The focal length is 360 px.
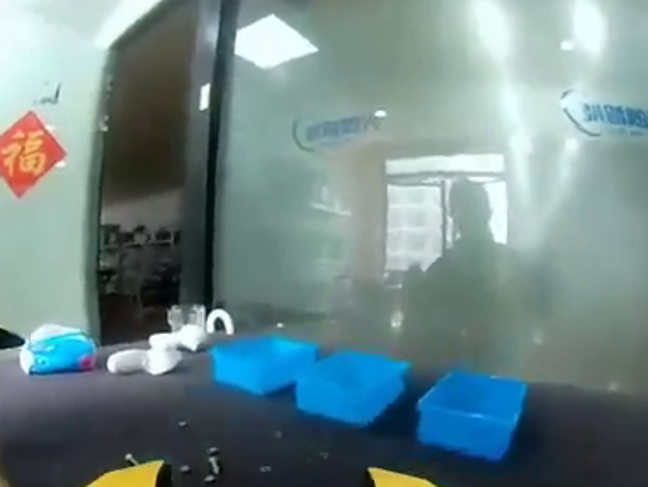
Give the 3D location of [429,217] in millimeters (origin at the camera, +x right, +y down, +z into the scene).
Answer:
(214, -57, 712)

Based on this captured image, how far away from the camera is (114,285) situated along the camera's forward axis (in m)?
1.518

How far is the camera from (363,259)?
2.585 feet

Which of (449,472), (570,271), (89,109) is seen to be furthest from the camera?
(89,109)

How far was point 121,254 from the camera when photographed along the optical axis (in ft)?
4.862

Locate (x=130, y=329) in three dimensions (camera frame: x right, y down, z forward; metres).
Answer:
(-0.897, 0.381, 1.467)

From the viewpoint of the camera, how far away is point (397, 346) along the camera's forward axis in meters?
0.734

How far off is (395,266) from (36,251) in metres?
1.600

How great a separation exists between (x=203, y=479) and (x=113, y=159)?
171.0cm

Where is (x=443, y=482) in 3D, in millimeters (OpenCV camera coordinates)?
(123, 219, 276)

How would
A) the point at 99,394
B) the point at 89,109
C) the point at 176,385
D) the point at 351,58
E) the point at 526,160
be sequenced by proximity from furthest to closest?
1. the point at 89,109
2. the point at 351,58
3. the point at 526,160
4. the point at 176,385
5. the point at 99,394

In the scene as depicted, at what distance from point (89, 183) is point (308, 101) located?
1311 mm

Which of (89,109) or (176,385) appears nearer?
(176,385)

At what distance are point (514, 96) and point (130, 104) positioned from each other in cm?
159.7

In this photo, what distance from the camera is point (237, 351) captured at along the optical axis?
59.0 centimetres

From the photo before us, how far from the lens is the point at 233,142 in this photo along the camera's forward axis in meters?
1.020

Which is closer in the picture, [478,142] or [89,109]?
[478,142]

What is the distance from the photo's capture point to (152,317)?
1.391 metres

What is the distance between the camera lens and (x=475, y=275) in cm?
65.8

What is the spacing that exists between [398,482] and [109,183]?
185.3 cm

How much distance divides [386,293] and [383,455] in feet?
1.453

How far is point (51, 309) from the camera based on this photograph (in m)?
1.363

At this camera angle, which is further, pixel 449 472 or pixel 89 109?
pixel 89 109
